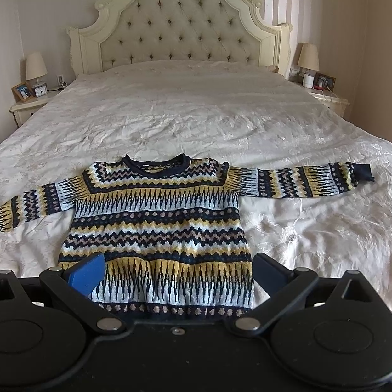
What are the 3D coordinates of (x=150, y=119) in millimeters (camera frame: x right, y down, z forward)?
(-181, -310, 913)

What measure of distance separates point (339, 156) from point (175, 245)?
0.587m

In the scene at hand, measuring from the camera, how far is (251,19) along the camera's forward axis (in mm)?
1394

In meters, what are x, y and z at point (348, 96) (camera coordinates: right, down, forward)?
(1.510, -0.971, 1.807)

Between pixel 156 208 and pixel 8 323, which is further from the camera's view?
pixel 156 208

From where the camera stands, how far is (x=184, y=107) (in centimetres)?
103.5

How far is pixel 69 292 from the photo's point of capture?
67 millimetres

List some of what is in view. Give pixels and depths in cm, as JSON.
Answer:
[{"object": "small knitted sweater", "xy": [159, 227], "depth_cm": 47.1}, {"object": "tufted headboard", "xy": [177, 32], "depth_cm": 145.5}, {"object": "white bedspread", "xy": [303, 240], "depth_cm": 46.6}]

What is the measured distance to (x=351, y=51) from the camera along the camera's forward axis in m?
1.522

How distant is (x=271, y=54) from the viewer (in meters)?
1.581

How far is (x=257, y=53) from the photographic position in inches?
61.92

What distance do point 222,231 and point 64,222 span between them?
1.162 feet

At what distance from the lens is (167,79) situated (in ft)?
4.390

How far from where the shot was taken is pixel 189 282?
0.385 meters

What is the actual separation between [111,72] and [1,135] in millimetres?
1019

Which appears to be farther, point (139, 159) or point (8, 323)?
point (139, 159)

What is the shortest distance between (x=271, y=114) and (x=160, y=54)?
109.6 cm

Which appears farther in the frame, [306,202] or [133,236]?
[306,202]
